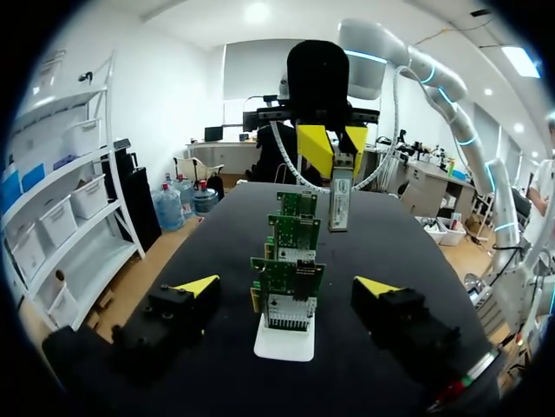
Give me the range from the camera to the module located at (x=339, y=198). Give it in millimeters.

149 mm.

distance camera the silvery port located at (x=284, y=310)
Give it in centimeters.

17 cm.

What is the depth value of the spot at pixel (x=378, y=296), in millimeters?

71 mm.

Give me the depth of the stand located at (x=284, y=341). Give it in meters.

0.21 m.

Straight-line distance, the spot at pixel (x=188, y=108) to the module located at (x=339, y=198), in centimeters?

301 cm.

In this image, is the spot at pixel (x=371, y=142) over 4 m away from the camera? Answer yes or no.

No.

